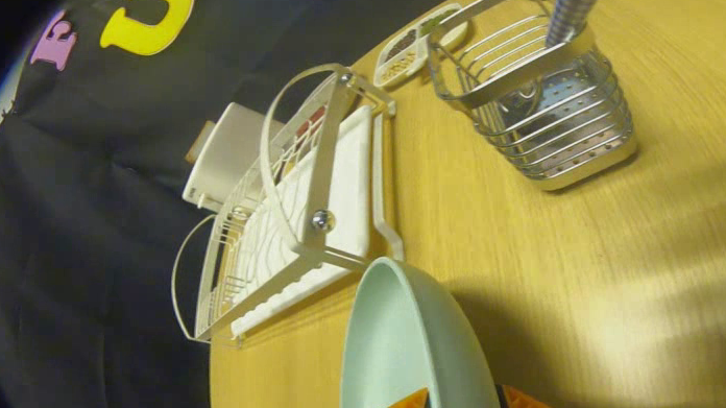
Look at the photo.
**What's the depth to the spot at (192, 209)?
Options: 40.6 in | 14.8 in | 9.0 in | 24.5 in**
40.6 in

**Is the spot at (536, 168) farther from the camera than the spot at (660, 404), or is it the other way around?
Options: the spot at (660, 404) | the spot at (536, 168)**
the spot at (536, 168)

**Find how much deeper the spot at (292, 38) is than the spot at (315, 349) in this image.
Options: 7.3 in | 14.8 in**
14.8 in

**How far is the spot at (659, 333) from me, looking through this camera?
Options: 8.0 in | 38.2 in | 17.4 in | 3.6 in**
3.6 in

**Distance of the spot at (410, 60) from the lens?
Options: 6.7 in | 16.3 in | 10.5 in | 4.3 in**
16.3 in

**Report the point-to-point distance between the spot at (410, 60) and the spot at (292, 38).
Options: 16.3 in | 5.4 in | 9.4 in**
16.3 in

